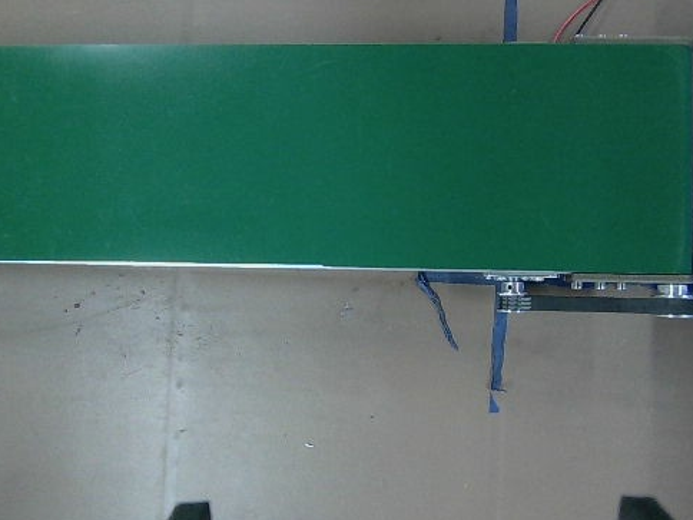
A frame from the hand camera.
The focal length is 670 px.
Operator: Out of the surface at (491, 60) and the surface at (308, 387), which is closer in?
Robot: the surface at (491, 60)
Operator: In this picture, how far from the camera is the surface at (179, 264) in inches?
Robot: 17.6 inches
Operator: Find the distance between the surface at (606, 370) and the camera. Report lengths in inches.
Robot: 19.3 inches
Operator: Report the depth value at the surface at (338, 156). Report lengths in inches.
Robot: 17.5 inches
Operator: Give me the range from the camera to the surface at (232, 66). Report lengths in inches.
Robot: 17.8 inches
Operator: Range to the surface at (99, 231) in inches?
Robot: 17.8 inches
